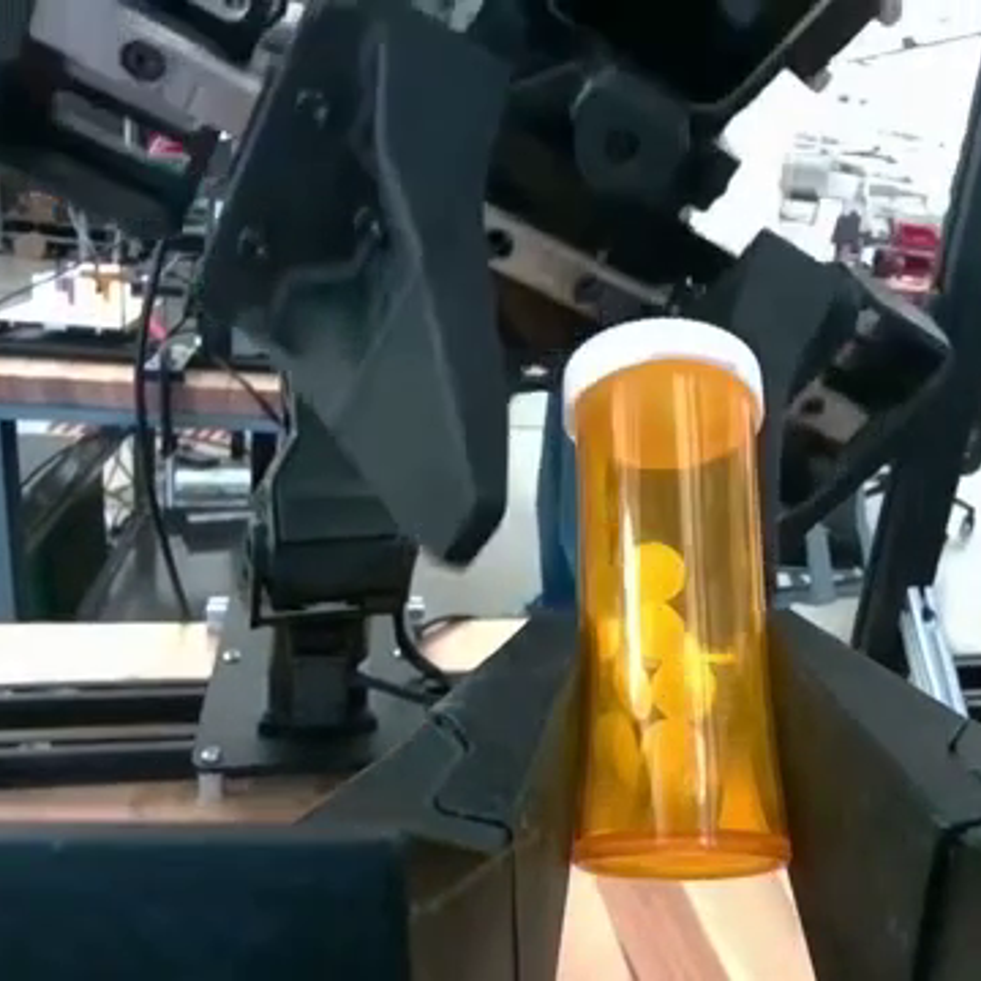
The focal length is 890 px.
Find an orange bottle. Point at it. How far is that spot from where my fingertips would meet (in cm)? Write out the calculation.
Where the fingertips would meet: pixel (684, 652), depth: about 11.0 cm
Orange bottle: pixel (668, 614), depth: about 9.6 cm
Forward = object depth - fingertip depth = 9.6 - 11.0 = -1.4 cm
Right of the fingertips: about -0.3 cm
Down from the fingertips: about -0.6 cm
Total distance = sqrt(forward^2 + right^2 + down^2) = sqrt((-1.4)^2 + (-0.3)^2 + (-0.6)^2) = 1.6 cm
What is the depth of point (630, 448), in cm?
10.6
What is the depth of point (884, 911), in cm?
7.0
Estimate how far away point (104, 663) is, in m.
0.554
